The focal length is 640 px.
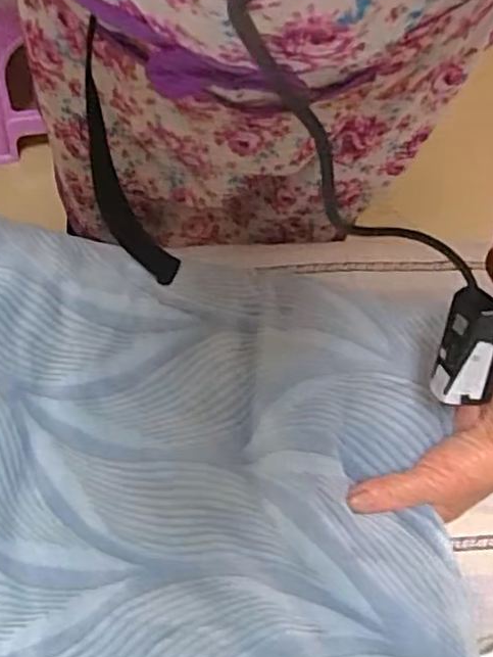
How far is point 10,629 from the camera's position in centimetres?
41.2

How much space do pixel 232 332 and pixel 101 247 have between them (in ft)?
0.45

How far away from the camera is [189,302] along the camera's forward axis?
52.4 cm

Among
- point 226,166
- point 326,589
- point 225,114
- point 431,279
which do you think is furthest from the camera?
point 431,279

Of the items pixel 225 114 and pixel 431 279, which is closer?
pixel 225 114

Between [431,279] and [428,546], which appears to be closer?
[428,546]

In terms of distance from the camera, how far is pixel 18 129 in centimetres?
123.7

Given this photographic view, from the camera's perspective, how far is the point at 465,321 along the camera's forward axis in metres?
0.39

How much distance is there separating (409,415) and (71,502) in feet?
0.83

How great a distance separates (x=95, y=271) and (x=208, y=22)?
0.28m

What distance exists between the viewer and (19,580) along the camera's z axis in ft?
1.40

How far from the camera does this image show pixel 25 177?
51.07 inches

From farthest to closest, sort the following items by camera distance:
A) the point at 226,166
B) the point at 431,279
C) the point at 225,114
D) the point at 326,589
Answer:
1. the point at 431,279
2. the point at 226,166
3. the point at 225,114
4. the point at 326,589

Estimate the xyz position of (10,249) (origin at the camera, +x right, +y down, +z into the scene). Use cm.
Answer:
(-19.1, -6.0, 51.1)

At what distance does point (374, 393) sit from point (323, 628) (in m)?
0.17

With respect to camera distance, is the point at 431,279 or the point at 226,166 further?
the point at 431,279

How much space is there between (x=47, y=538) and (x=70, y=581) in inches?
1.39

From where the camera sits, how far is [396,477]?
0.44 m

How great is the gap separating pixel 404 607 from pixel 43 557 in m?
0.25

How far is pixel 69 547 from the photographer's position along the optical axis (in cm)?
44.0

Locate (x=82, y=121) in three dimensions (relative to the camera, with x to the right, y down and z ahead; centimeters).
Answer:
(-16.0, -19.3, 62.6)

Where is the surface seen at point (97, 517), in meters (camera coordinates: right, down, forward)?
(-0.110, 0.140, 0.450)

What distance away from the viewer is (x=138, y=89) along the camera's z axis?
1.703 ft
